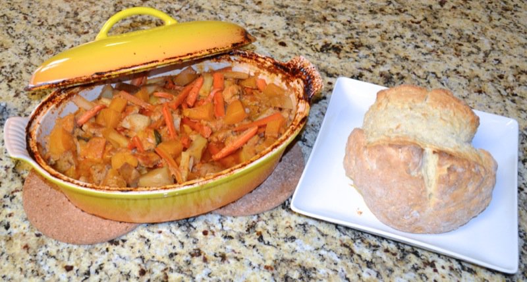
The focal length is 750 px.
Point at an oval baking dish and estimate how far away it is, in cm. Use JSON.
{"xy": [172, 194], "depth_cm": 77.3}
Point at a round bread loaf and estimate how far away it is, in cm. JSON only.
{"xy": [420, 161], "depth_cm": 80.9}
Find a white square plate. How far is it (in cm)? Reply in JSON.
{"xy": [354, 214], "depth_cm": 85.5}
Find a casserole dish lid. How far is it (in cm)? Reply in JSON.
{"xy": [138, 49], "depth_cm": 81.3}
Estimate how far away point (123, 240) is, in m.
0.85
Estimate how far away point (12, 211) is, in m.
0.88
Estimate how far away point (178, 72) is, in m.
0.96
